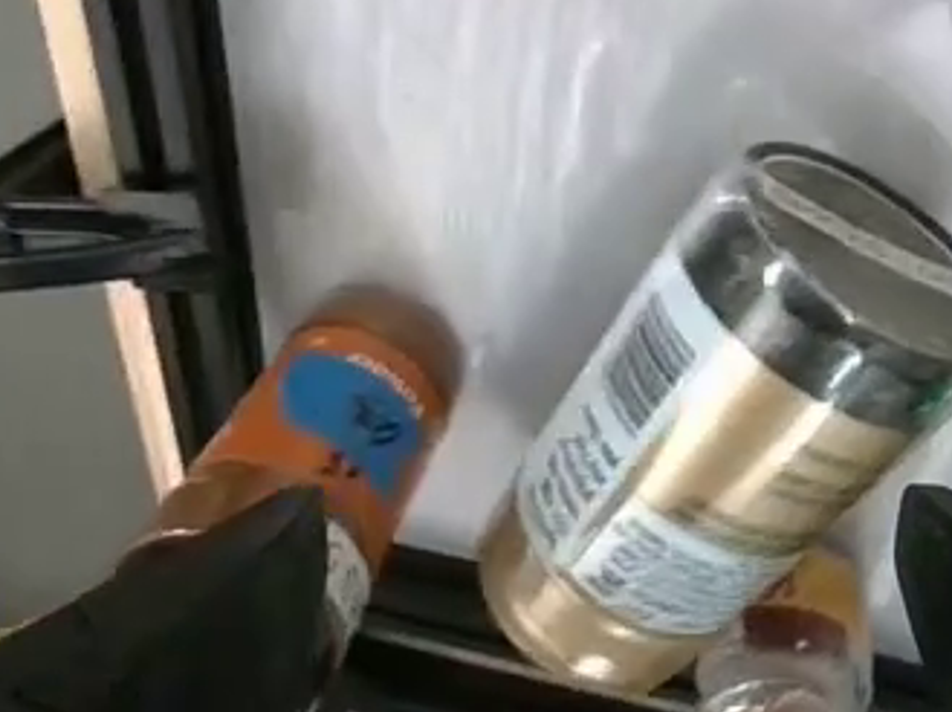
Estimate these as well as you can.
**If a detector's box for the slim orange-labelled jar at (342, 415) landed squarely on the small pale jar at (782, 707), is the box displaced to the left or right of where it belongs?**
Right

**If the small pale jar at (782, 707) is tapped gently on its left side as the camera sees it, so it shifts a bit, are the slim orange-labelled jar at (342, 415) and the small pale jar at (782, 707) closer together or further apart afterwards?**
Further apart

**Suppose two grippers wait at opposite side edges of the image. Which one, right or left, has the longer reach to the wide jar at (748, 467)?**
Left

